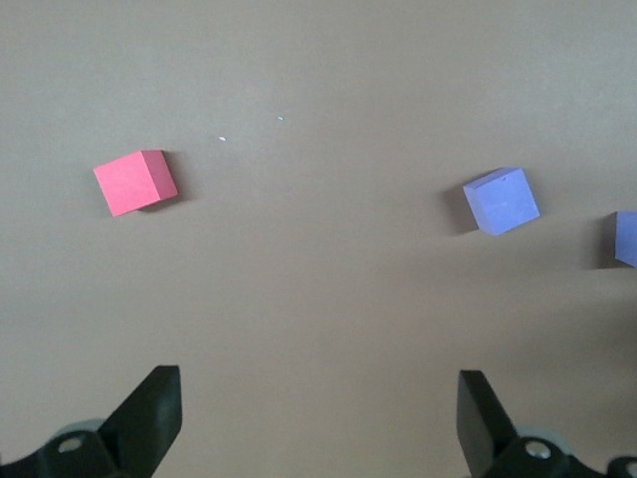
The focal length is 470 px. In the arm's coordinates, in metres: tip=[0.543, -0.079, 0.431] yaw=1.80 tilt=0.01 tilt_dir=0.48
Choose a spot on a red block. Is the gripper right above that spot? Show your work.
Red block: pixel (135, 181)
Where the gripper would land: (340, 230)
Offset right in the image ≈ -0.230 m
Offset up in the image ≈ 0.069 m
Image right, in the arm's axes = (cos(yaw), sin(yaw)) = (cos(1.80), sin(1.80)) = (-0.227, 0.974)
Image up, in the arm's axes = (-sin(yaw), cos(yaw)) = (-0.974, -0.227)
Move = offset right × image right + offset up × image up = -0.230 × (-0.227, 0.974) + 0.069 × (-0.974, -0.227) = (-0.015, -0.240) m
New position = tip + move = (0.543, -0.079) + (-0.015, -0.240) = (0.528, -0.319) m
Length of the move = √((-0.015)² + (-0.240)²) = 0.240 m
Lined up (within 0.02 m)? 0.240 ≥ 0.02, so no
